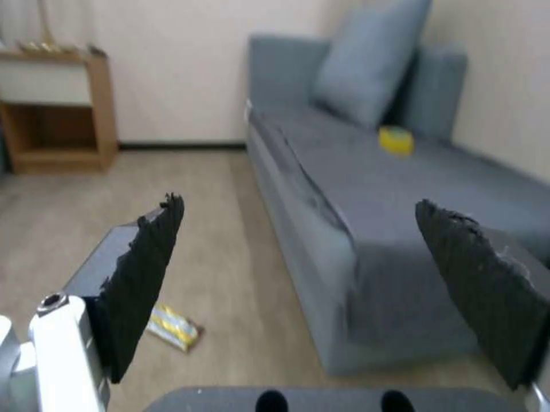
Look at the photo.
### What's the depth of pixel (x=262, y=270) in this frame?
about 996 mm

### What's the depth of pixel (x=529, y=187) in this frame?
about 821 mm

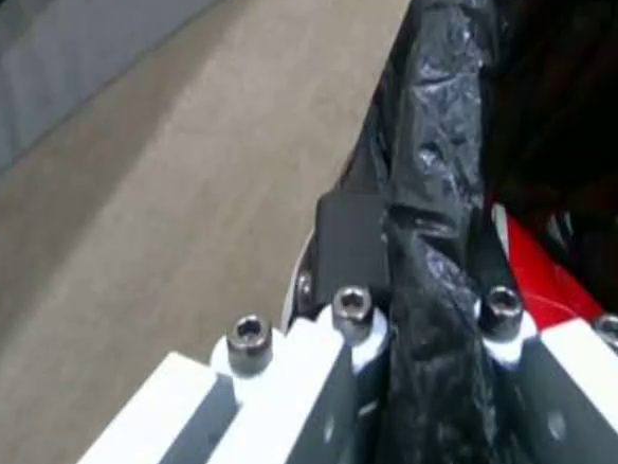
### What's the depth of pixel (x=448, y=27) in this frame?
about 107 mm

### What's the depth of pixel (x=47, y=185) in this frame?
about 588 mm

